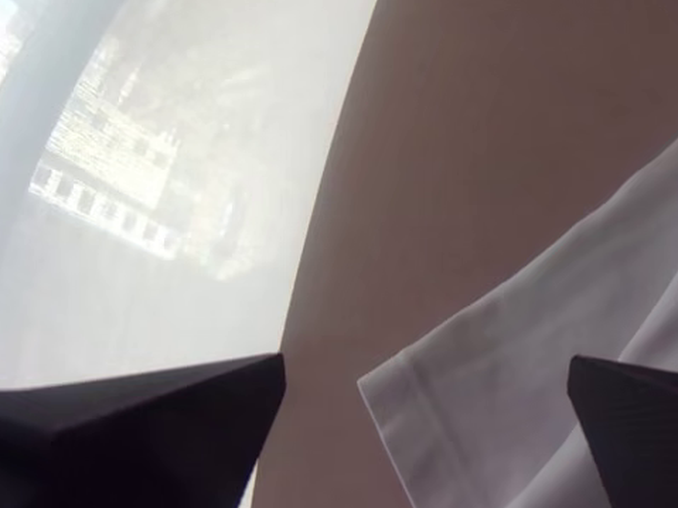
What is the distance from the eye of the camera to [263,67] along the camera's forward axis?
432 millimetres

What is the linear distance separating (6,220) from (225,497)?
1.003 feet

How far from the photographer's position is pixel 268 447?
267mm

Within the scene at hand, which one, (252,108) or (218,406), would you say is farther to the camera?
(252,108)

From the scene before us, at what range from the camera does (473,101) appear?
0.874 ft

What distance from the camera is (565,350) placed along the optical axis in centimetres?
19.1

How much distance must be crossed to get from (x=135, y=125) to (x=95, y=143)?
38 millimetres

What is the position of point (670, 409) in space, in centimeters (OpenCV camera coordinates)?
(5.1, 2.5, 6.1)

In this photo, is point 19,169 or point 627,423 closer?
point 627,423

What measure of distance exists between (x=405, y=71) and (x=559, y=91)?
0.109 m

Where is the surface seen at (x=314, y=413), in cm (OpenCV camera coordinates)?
(-1.5, 8.7, 25.7)

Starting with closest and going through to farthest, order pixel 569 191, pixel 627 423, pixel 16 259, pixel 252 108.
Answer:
1. pixel 627 423
2. pixel 569 191
3. pixel 16 259
4. pixel 252 108

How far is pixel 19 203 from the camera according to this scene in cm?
29.6

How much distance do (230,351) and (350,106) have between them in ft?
0.600

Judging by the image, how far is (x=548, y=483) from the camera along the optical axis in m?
0.174

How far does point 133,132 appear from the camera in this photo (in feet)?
1.189

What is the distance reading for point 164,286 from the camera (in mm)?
384

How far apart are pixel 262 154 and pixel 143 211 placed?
4.23 inches

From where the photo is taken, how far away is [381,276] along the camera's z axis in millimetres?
261

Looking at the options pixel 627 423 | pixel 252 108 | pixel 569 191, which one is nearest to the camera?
pixel 627 423

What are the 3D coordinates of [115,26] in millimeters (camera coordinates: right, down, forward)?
(-192, -182, 341)

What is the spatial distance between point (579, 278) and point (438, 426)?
0.310 ft

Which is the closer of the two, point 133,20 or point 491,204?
point 491,204
